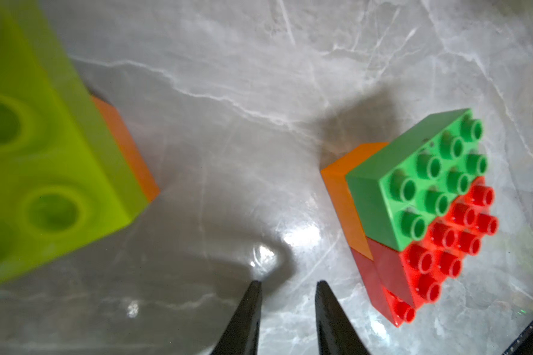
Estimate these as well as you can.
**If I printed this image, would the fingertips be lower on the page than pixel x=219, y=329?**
No.

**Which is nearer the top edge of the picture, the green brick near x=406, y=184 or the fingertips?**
The green brick near x=406, y=184.

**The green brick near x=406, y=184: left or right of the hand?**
Right.

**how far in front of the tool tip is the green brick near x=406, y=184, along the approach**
0.2 in.

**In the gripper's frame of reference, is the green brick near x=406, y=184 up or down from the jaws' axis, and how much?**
Up: 2.0 in.

